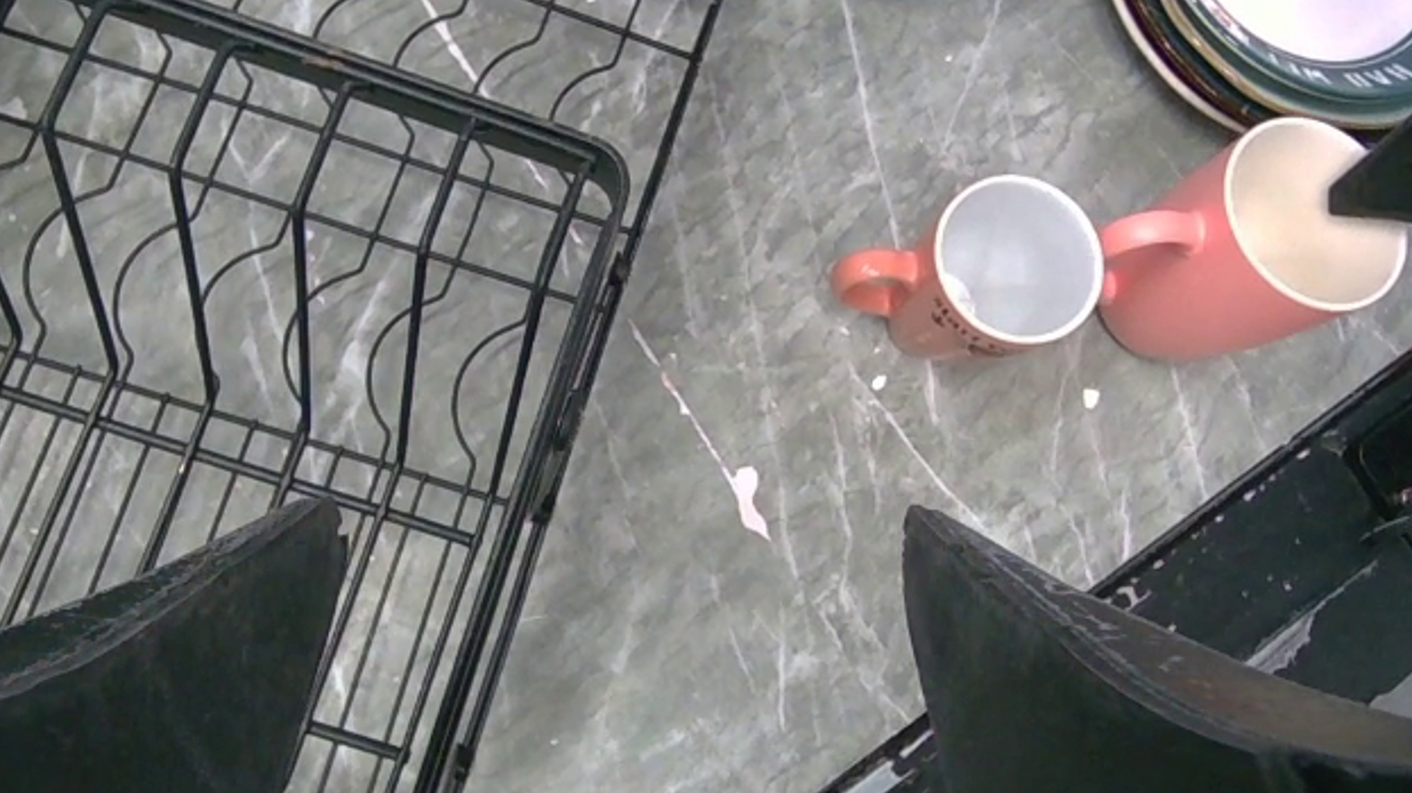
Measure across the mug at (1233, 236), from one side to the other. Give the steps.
Physical size ≈ 7.5 cm
Edges: (1199, 171), (1286, 335)
Apparent size = √((1286 − 1199)² + (335 − 171)²) = 186 px
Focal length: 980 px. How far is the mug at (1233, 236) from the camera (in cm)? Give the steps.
Depth = focal length × physical size / apparent size = 980 × 7.5 / 186 = 39.5 cm
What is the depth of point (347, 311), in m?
0.424
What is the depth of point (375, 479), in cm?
40.9
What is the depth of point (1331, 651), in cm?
45.9
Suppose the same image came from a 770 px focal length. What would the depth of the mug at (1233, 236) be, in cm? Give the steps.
Depth = focal length × physical size / apparent size = 770 × 7.5 / 186 = 31.0 cm
